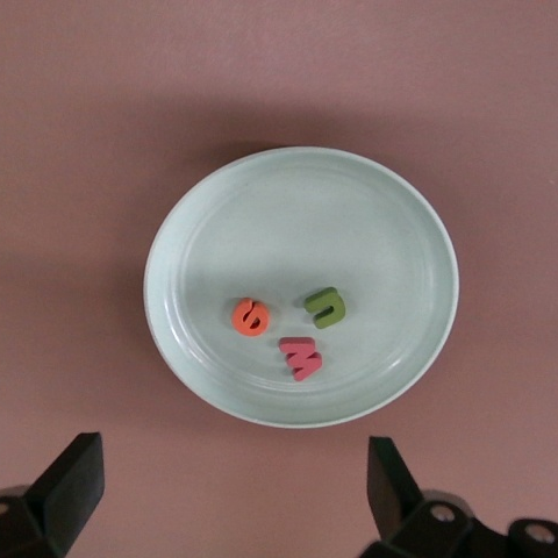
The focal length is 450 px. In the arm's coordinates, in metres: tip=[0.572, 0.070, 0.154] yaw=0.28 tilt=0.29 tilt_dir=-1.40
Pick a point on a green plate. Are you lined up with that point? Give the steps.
Green plate: at (383, 233)
Going straight down, the gripper lands at: (257, 280)
Gap right in the picture ≈ 0.080 m
Gap up in the picture ≈ 0.033 m
Picture right, in the arm's axes = (cos(yaw), sin(yaw)) = (cos(0.28), sin(0.28)) = (0.961, 0.276)
Picture up, in the arm's axes = (-sin(yaw), cos(yaw)) = (-0.276, 0.961)
Move = gap right × picture right + gap up × picture up = 0.080 × (0.961, 0.276) + 0.033 × (-0.276, 0.961) = (0.068, 0.054) m
New position = tip + move = (0.572, 0.070) + (0.068, 0.054) = (0.640, 0.124) m
Length of the move = √(0.068² + 0.054²) = 0.087 m
Lined up (within 0.02 m)? 0.087 ≥ 0.02, so no
